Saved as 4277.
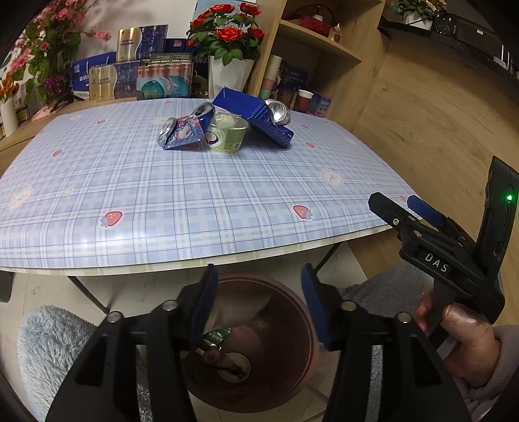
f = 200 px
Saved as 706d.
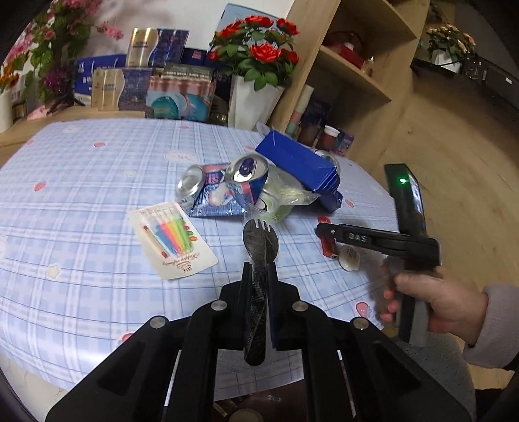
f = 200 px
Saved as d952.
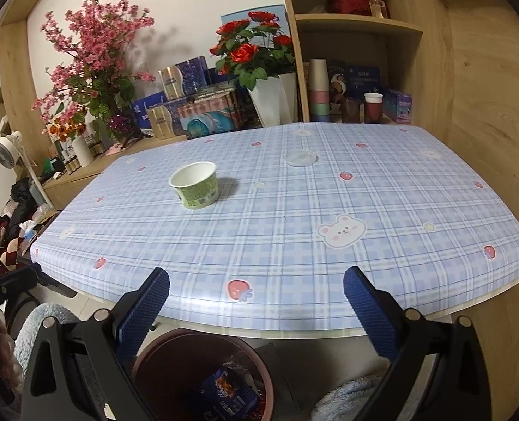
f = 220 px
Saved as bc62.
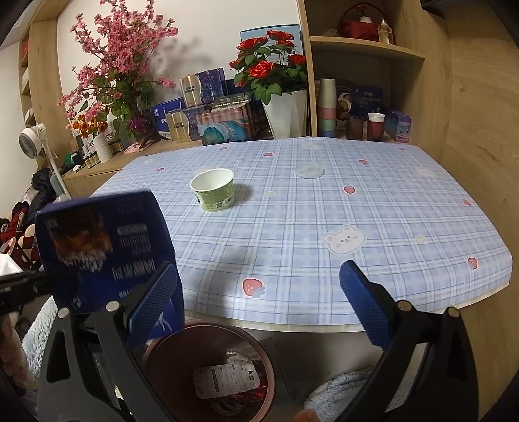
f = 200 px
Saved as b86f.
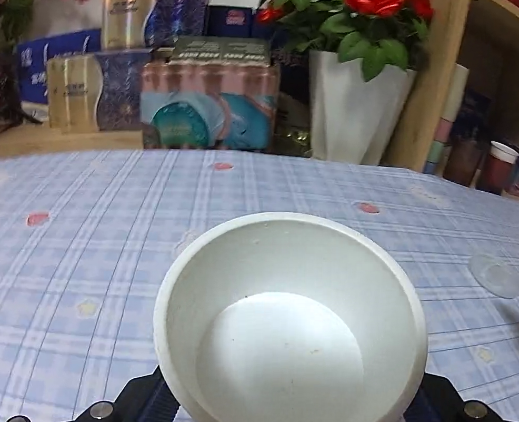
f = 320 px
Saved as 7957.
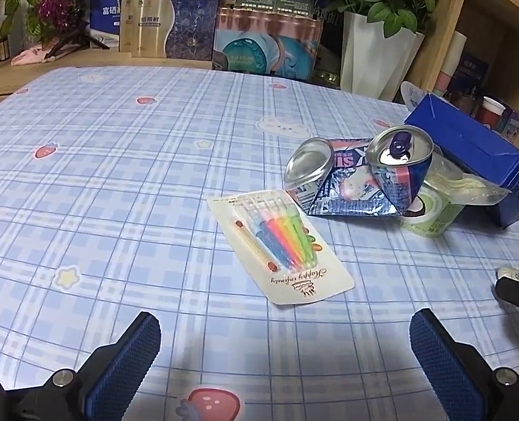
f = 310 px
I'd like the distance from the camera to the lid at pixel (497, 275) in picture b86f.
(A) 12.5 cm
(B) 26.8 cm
B
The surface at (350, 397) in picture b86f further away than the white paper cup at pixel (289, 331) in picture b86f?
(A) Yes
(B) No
B
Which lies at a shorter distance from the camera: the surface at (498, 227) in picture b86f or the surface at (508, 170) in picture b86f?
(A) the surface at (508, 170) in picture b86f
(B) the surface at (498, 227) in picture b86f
B
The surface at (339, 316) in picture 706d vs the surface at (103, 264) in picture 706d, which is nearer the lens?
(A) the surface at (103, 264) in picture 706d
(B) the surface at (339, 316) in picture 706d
A
